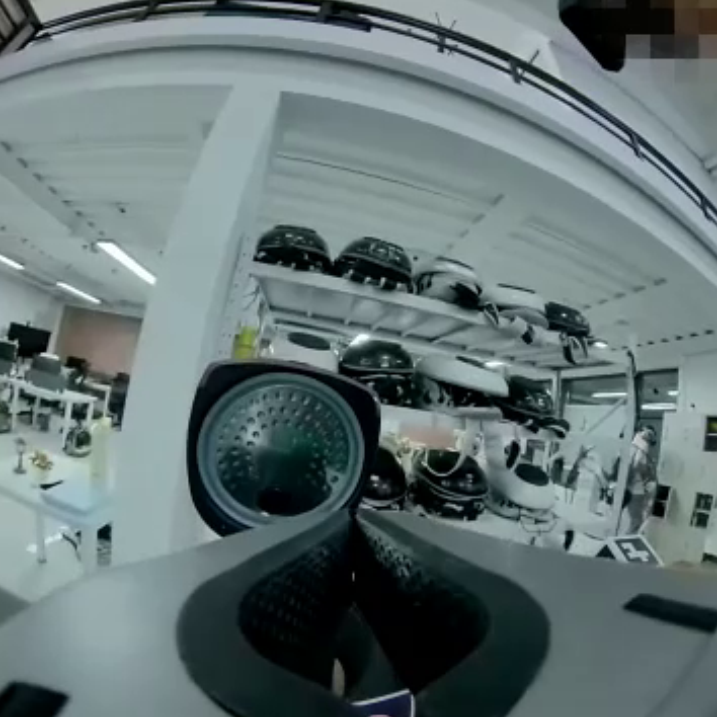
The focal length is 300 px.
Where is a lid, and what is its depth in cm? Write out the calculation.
Position in the image: (282, 446)
Edge pixels: (187, 451), (377, 439)
Apparent size = sqrt((377 - 187)^2 + (451 - 439)^2) = 190 px
Real size ≈ 26.7 cm
Distance from the camera = focal length * real size / apparent size = 300 * 26.7 / 190 = 42.2 cm
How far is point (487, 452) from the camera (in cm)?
112.7
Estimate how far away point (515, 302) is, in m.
1.200
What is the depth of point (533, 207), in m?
1.627
